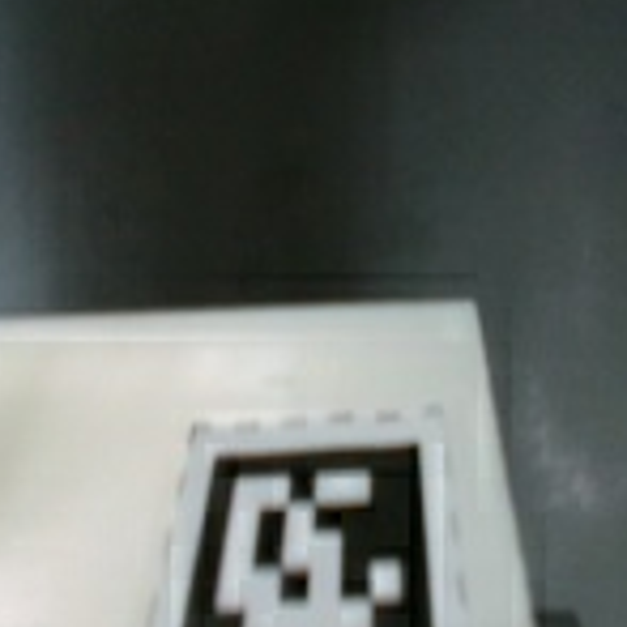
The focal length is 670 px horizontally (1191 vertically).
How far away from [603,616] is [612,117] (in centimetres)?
6.5

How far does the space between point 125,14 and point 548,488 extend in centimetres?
10.0

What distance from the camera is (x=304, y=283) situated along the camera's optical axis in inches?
5.33

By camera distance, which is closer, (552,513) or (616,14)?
(616,14)

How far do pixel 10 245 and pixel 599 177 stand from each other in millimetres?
115

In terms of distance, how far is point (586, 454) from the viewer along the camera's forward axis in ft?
0.454

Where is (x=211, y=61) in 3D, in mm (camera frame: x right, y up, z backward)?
(-19, 26, -127)

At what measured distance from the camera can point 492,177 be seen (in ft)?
0.415

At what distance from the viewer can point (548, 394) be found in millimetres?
136

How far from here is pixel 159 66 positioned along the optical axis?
12.8 centimetres

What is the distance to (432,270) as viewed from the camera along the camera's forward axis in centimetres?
13.2

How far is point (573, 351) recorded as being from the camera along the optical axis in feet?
0.438

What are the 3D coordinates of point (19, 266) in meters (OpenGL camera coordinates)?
(-0.058, 0.005, -0.141)

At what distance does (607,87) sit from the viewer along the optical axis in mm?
120

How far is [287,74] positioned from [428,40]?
26 millimetres

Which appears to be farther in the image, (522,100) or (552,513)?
(552,513)

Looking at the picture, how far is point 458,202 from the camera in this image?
129 millimetres

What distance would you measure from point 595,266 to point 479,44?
35mm

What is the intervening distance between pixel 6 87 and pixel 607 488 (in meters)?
0.128

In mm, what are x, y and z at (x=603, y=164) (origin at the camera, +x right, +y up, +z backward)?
(55, 16, -124)
